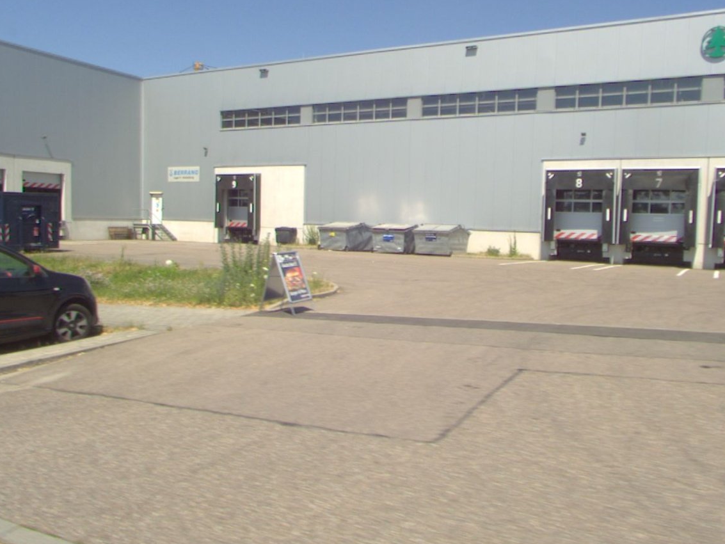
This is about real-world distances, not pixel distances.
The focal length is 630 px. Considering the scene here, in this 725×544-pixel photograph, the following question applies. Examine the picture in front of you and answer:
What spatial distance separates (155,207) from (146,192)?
1.30 meters

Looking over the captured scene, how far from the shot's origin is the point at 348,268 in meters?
20.8

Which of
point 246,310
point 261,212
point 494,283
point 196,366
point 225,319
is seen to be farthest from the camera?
point 261,212

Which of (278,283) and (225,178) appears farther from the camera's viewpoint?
(225,178)

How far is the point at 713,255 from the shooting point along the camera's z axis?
28425 millimetres

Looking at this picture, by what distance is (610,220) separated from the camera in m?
29.9

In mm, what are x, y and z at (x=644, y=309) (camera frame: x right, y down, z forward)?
(4705, 598, 10409)

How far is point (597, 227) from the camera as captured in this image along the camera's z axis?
102 ft

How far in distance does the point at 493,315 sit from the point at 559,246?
24.3m

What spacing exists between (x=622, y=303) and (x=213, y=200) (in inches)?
1398

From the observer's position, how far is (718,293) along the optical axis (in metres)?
13.8

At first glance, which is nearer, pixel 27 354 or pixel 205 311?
pixel 27 354

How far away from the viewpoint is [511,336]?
8.03 meters

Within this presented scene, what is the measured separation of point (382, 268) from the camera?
2080 centimetres

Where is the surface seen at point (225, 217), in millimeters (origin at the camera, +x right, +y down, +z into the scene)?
(-9279, -3607, 42785)

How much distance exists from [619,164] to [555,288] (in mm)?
18299

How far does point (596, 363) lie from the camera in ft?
21.4

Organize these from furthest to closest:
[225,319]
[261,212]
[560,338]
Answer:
1. [261,212]
2. [225,319]
3. [560,338]

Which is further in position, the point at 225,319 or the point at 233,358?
the point at 225,319

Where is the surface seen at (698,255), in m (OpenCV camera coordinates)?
(15.55, -0.76, 28.75)

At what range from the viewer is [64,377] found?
698cm

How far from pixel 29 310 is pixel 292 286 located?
3.99 metres

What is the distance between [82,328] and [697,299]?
11.1m
